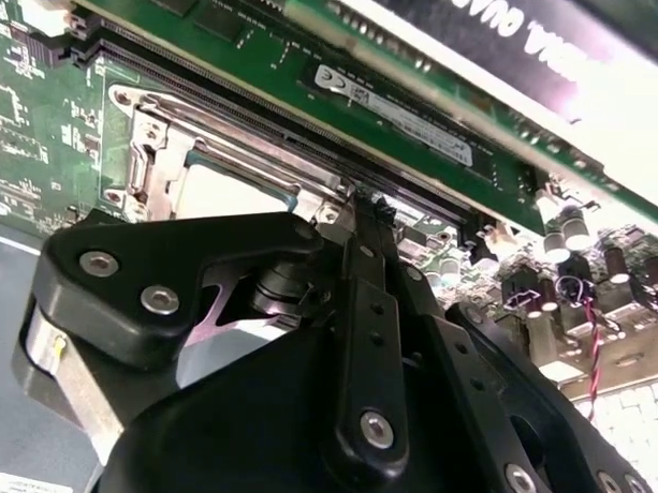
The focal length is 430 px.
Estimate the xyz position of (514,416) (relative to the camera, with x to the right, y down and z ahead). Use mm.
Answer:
(42, 39, 96)

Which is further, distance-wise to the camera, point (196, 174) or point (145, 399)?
point (196, 174)

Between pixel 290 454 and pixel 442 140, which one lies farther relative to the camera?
pixel 442 140

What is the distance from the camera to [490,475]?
0.205 ft

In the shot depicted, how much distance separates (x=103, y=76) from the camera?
0.449ft

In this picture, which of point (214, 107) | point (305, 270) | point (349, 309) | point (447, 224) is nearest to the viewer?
point (349, 309)

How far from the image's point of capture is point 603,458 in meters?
0.081

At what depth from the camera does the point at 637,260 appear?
0.519 feet

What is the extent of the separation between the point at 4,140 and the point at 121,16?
0.394ft

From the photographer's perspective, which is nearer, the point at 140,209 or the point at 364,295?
the point at 364,295

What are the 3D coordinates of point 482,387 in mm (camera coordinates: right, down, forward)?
(30, 27, 82)

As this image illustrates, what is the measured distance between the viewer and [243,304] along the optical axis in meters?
0.108

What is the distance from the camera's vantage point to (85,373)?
6.8 cm

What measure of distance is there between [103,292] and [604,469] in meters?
0.095

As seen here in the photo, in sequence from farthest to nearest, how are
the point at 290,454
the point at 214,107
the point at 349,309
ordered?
the point at 214,107, the point at 349,309, the point at 290,454

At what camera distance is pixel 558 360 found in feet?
0.570

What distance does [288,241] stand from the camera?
4.15 inches

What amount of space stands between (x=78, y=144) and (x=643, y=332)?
9.08 inches

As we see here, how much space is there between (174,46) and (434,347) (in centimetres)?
8.4

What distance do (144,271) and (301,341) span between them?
0.032 metres

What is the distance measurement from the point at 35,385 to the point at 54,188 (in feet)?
0.443

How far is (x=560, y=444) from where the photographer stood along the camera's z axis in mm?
85

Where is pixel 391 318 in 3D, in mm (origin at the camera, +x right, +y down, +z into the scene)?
(13, 15, 90)
